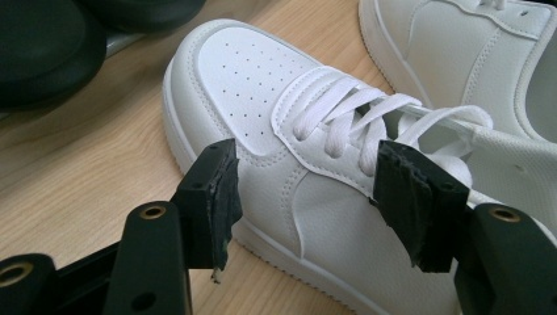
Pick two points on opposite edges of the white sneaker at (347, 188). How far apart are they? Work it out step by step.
True size ≈ 10.5 cm
Opposite edges: (312, 285), (382, 93)
Apparent size = sqrt((382 - 312)^2 + (285 - 93)^2) = 204 px
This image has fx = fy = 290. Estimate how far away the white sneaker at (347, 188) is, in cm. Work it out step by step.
Depth = focal length * true size / apparent size = 290 * 10.5 / 204 = 14.9 cm
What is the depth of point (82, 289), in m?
0.062
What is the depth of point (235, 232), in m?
0.156
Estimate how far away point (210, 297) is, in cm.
14.8
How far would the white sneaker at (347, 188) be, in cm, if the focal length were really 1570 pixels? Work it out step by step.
Depth = focal length * true size / apparent size = 1570 * 10.5 / 204 = 80.8 cm
